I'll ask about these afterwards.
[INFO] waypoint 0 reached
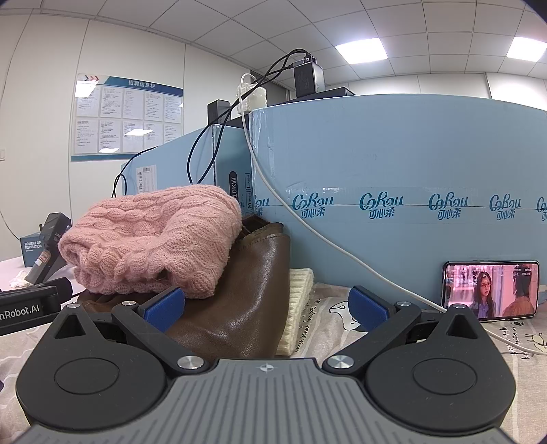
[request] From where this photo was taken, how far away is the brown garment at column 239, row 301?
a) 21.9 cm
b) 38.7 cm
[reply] a) 21.9 cm
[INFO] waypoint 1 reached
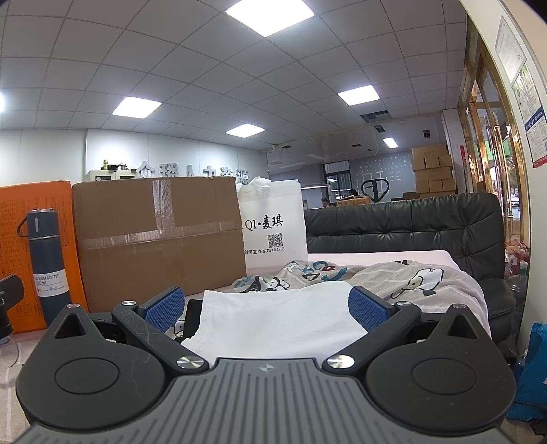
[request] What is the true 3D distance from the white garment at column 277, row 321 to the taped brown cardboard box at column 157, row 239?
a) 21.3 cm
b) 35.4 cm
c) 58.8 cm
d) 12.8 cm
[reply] b) 35.4 cm
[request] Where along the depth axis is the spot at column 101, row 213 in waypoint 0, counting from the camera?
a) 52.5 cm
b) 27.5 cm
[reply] b) 27.5 cm
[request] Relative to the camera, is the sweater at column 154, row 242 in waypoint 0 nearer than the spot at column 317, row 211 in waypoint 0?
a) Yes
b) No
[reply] a) Yes
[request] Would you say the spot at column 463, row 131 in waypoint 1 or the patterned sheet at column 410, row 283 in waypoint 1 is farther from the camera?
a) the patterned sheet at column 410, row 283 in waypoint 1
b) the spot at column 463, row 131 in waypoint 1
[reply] b) the spot at column 463, row 131 in waypoint 1
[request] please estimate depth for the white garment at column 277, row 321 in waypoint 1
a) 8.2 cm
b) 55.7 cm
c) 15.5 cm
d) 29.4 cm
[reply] d) 29.4 cm
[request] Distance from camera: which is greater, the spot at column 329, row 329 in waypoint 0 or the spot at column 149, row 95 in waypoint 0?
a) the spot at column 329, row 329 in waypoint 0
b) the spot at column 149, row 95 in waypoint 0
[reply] b) the spot at column 149, row 95 in waypoint 0
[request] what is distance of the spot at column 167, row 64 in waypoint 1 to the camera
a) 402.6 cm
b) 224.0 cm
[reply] b) 224.0 cm
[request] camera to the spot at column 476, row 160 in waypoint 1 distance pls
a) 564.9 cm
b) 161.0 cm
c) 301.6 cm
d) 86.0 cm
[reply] c) 301.6 cm
